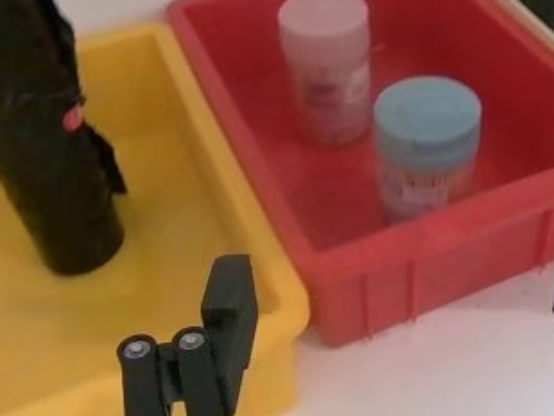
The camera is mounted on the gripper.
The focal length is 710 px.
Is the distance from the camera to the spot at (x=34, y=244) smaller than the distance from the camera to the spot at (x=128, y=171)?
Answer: Yes
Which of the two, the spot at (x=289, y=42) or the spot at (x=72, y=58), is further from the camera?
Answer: The spot at (x=289, y=42) is farther.
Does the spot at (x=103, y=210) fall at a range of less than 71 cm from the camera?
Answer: Yes
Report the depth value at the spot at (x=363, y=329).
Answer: Looks like 33 cm.
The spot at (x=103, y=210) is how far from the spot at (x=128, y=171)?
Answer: roughly 7 cm
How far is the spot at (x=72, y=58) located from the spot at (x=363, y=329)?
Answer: About 18 cm, straight-line.
